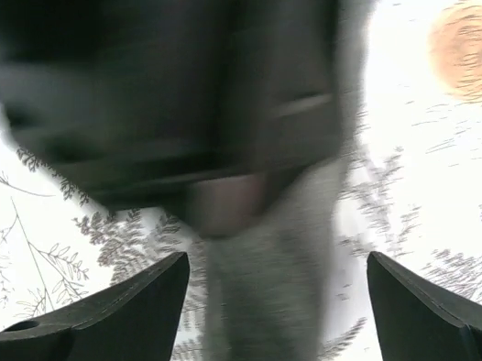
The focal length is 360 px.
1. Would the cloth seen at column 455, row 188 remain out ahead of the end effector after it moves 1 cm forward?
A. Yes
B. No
A
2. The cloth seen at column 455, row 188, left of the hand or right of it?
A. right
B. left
A
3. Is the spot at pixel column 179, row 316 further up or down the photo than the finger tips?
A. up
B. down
B
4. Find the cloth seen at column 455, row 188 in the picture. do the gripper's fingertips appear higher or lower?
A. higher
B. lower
B
